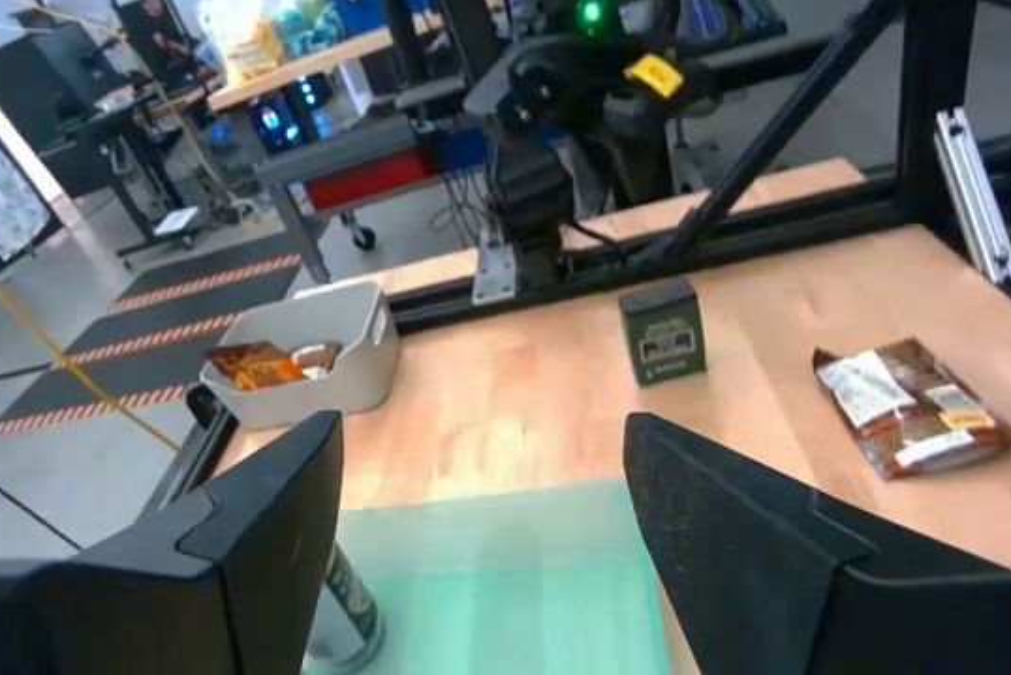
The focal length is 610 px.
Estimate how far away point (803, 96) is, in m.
0.558
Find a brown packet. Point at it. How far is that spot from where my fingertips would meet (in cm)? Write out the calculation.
Where the fingertips would meet: pixel (484, 449), depth ≈ 11.0 cm
Brown packet: pixel (925, 429), depth ≈ 39.1 cm
Ahead = object depth - fingertip depth = 39.1 - 11.0 = 28.1 cm
Right of the fingertips ≈ 31.4 cm
Down from the fingertips ≈ 3.8 cm
Total distance = sqrt(ahead^2 + right^2 + down^2) = sqrt(28.1^2 + 31.4^2 + 3.8^2) = 42.3 cm
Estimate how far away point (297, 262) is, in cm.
327.0
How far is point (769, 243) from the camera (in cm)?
61.5
